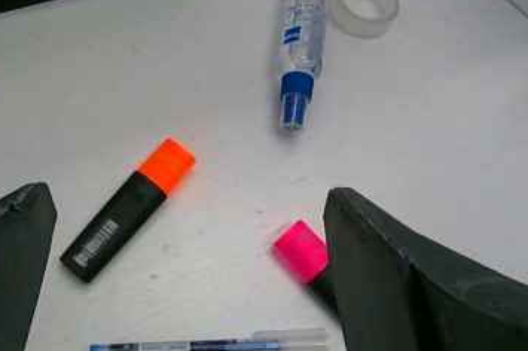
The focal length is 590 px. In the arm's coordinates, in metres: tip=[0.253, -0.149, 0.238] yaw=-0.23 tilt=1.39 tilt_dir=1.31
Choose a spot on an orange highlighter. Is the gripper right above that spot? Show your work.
Orange highlighter: pixel (156, 179)
Where the gripper would land: (151, 340)
Offset right in the image ≈ -0.001 m
Offset up in the image ≈ 0.097 m
Image right, in the arm's axes = (cos(yaw), sin(yaw)) = (cos(-0.23), sin(-0.23)) = (0.974, -0.228)
Image up, in the arm's axes = (-sin(yaw), cos(yaw)) = (0.228, 0.974)
Move = offset right × image right + offset up × image up = -0.001 × (0.974, -0.228) + 0.097 × (0.228, 0.974) = (0.021, 0.095) m
Target = tip + move = (0.253, -0.149) + (0.021, 0.095) = (0.274, -0.054) m
Length of the move = √(0.021² + 0.095²) = 0.097 m
Lined up (within 0.02 m)? 0.097 ≥ 0.02, so no
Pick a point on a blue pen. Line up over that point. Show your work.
Blue pen: pixel (310, 339)
Where the gripper would land: (151, 340)
Offset right in the image ≈ 0.096 m
Offset up in the image ≈ 0.004 m
Image right, in the arm's axes = (cos(yaw), sin(yaw)) = (cos(-0.23), sin(-0.23)) = (0.974, -0.228)
Image up, in the arm's axes = (-sin(yaw), cos(yaw)) = (0.228, 0.974)
Move = offset right × image right + offset up × image up = 0.096 × (0.974, -0.228) + 0.004 × (0.228, 0.974) = (0.094, -0.018) m
Target = tip + move = (0.253, -0.149) + (0.094, -0.018) = (0.347, -0.167) m
Length of the move = √(0.094² + (-0.018)²) = 0.096 m
Lined up before moving (within 0.02 m)? 0.096 ≥ 0.02, so no
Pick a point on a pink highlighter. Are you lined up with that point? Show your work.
Pink highlighter: pixel (302, 250)
Where the gripper would land: (151, 340)
Offset right in the image ≈ 0.090 m
Offset up in the image ≈ 0.054 m
Image right, in the arm's axes = (cos(yaw), sin(yaw)) = (cos(-0.23), sin(-0.23)) = (0.974, -0.228)
Image up, in the arm's axes = (-sin(yaw), cos(yaw)) = (0.228, 0.974)
Move = offset right × image right + offset up × image up = 0.090 × (0.974, -0.228) + 0.054 × (0.228, 0.974) = (0.100, 0.032) m
Target = tip + move = (0.253, -0.149) + (0.100, 0.032) = (0.353, -0.117) m
Length of the move = √(0.100² + 0.032²) = 0.105 m
Lined up (within 0.02 m)? 0.105 ≥ 0.02, so no
